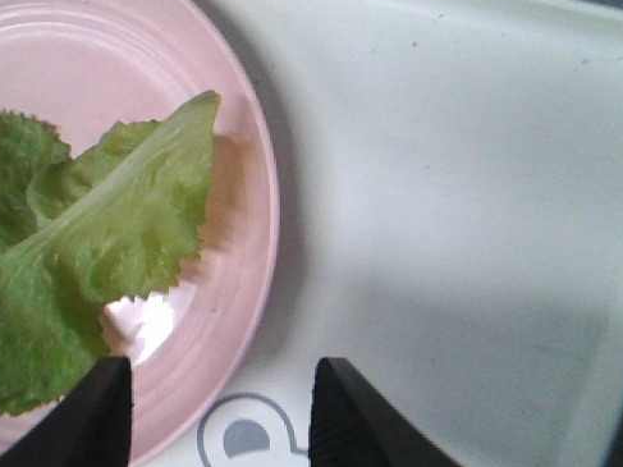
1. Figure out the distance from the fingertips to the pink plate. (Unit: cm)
17.6 centimeters
